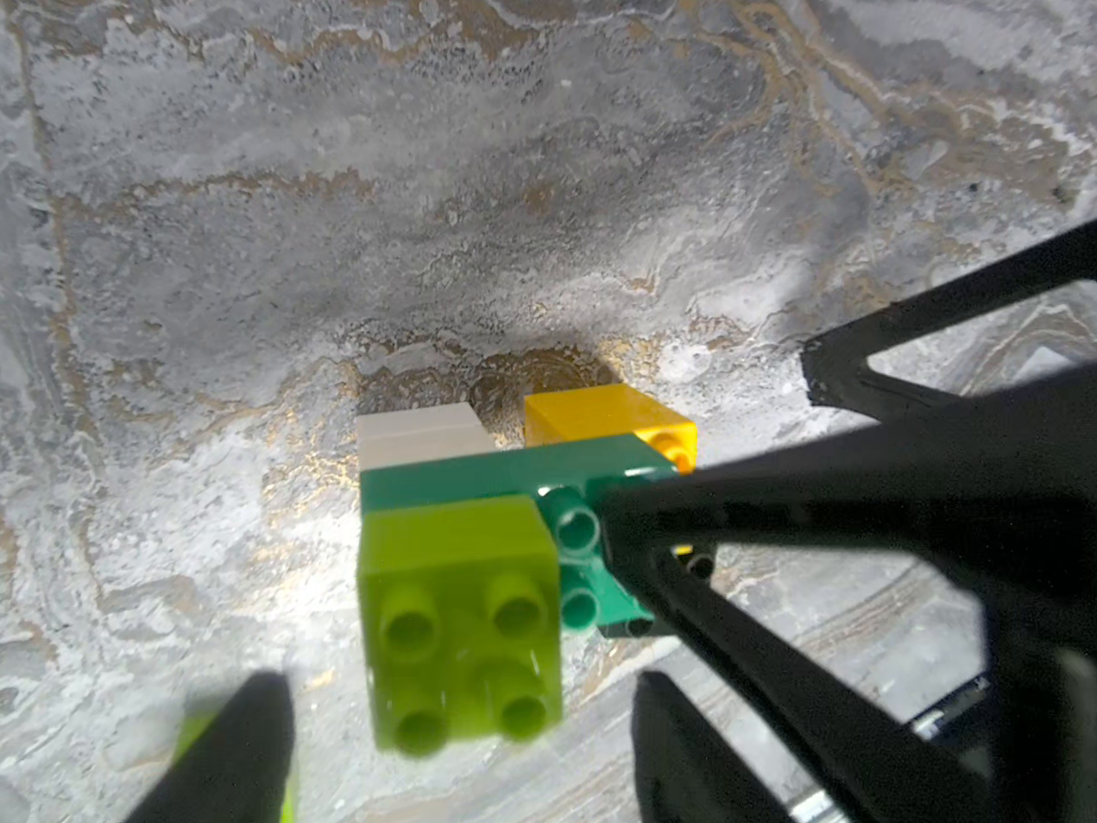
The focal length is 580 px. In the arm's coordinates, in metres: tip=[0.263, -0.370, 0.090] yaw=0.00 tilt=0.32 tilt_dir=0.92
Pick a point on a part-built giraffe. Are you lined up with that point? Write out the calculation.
Part-built giraffe: at (457, 535)
Where the gripper would land: (464, 712)
Gap right in the image ≈ 0.000 m
Gap up in the image ≈ 0.028 m
Image right, in the arm's axes = (cos(yaw), sin(yaw)) = (cos(0.00), sin(0.00)) = (1.000, 0.000)
Image up, in the arm's axes = (-sin(yaw), cos(yaw)) = (0.000, 1.000)
Move = gap right × image right + gap up × image up = 0.000 × (1.000, 0.000) + 0.028 × (0.000, 1.000) = (0.000, 0.028) m
Target = tip + move = (0.263, -0.370) + (0.000, 0.028) = (0.263, -0.342) m
Distance to move = √(0.000² + 0.028²) = 0.028 m
Lined up (within 0.02 m)? 0.028 ≥ 0.02, so no
